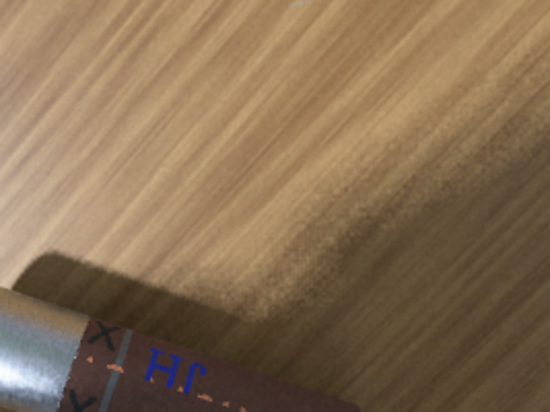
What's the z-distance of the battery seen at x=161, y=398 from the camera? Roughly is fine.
9 cm
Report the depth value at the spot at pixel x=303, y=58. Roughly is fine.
10 cm
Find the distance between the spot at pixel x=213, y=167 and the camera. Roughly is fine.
10 cm
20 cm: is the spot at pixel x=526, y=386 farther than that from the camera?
No
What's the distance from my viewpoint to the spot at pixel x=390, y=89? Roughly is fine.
10 cm
